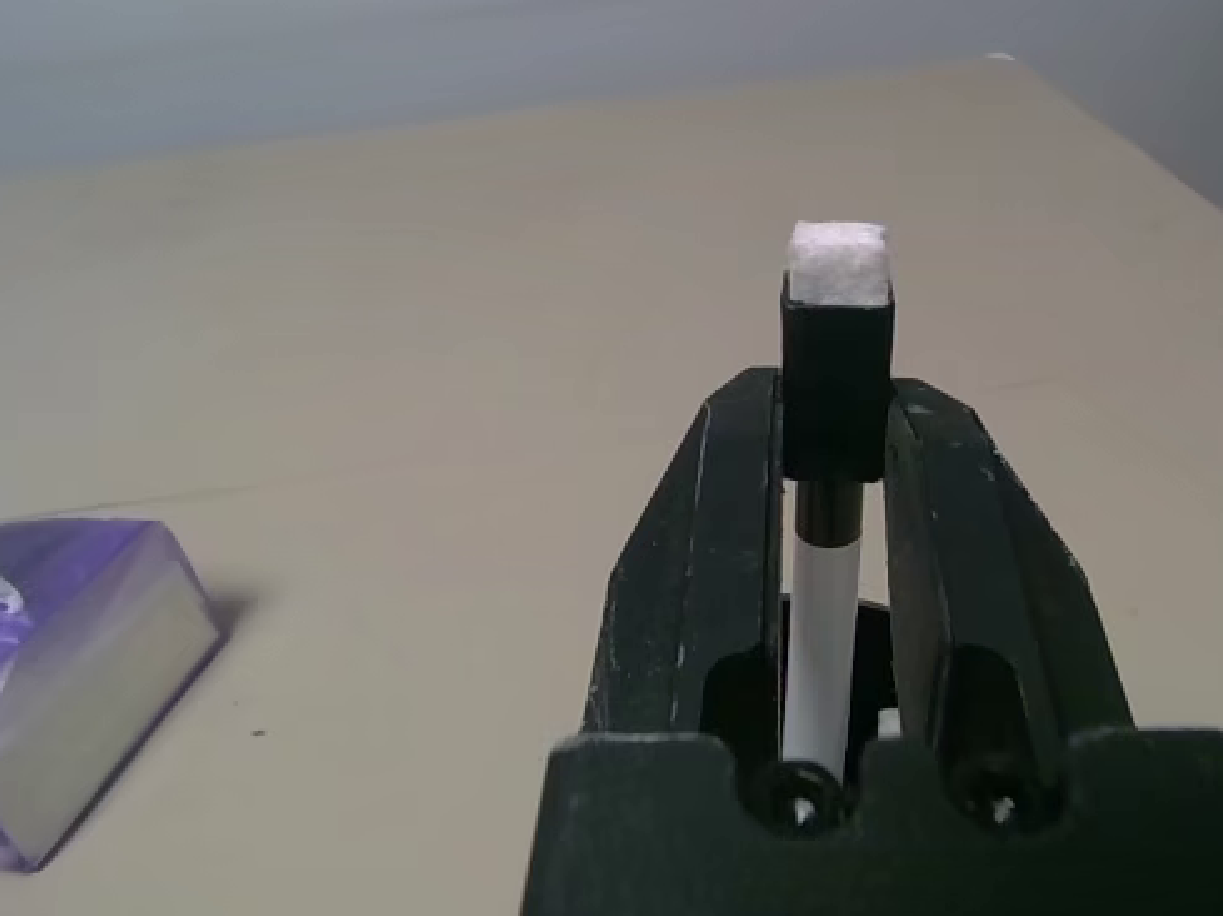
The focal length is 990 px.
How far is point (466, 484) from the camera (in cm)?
45.0
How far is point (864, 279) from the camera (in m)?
0.108
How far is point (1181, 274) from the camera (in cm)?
56.1
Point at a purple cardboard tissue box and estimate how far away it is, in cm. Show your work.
Pixel: (56, 684)
Edge pixels: (80, 521), (80, 817)
Size in pixels = 817 - 521 = 296 px
Physical size: about 9.4 cm
Depth = focal length * physical size / size in pixels = 990 * 9.4 / 296 = 31.4 cm
